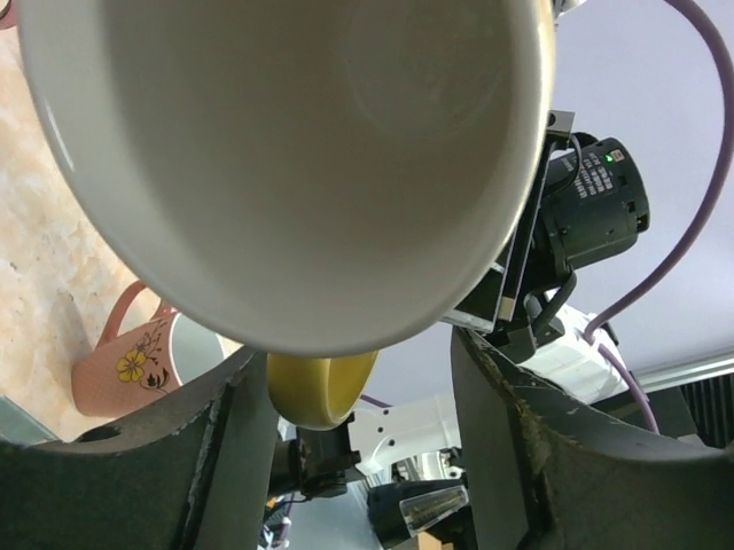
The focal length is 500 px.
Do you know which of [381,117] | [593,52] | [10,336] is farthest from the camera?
[593,52]

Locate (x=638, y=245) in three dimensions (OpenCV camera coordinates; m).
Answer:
(0.441, -0.048, 0.801)

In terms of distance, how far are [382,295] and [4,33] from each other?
0.529m

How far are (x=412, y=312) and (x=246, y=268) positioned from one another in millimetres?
34

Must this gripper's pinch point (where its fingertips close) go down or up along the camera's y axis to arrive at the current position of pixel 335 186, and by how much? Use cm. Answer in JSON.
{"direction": "up", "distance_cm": 3.8}

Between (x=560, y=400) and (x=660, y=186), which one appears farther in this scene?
(x=660, y=186)

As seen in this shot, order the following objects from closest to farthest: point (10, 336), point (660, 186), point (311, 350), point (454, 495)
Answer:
point (311, 350) < point (10, 336) < point (660, 186) < point (454, 495)

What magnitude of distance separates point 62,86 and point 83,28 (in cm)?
1.1

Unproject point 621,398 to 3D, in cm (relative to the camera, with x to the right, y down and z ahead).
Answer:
(24.3, 11.8, 47.1)

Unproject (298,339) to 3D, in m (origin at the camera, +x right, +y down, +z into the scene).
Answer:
(-0.011, 0.010, 0.080)

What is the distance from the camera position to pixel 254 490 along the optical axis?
0.106m

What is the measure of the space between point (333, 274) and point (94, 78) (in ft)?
0.172

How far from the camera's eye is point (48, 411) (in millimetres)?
368

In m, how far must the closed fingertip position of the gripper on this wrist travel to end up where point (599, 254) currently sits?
0.192

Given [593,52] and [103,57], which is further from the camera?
[593,52]

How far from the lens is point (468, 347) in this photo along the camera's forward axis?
0.126 meters

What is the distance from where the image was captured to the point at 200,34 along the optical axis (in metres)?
0.095

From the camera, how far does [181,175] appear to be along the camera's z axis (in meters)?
0.094

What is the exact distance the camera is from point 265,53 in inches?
4.12

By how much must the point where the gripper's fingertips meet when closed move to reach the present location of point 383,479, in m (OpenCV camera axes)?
(0.036, 0.427, 0.928)

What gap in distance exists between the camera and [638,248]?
801 mm

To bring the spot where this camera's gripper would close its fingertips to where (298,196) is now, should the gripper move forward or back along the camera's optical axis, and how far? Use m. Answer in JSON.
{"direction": "back", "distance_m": 0.045}

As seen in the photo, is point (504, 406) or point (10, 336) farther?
point (10, 336)

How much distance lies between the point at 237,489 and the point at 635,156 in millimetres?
813

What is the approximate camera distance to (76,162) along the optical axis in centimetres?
8.1

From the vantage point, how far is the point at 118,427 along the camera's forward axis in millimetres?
76
